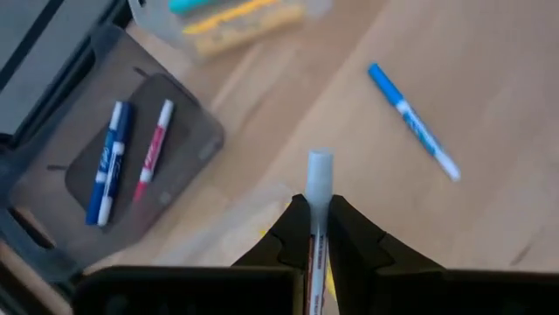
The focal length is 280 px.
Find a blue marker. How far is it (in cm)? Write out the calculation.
Position in the image: (393, 94)
Endpoints: (371, 67), (459, 179)
Size in pixels = √((459 - 371)² + (179 - 67)²) = 142 px
Real size ≈ 13.9 cm
Depth = focal length × real size / size in pixels = 280 × 13.9 / 142 = 27.4 cm
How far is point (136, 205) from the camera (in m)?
0.294
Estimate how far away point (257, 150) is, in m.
0.300
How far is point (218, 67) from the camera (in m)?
0.314
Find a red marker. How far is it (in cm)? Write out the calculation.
Position in the image: (150, 161)
Endpoints: (138, 200), (169, 101)
Size in pixels = √((169 - 138)² + (200 - 101)²) = 104 px
Real size ≈ 11.0 cm
Depth = focal length × real size / size in pixels = 280 × 11.0 / 104 = 29.6 cm
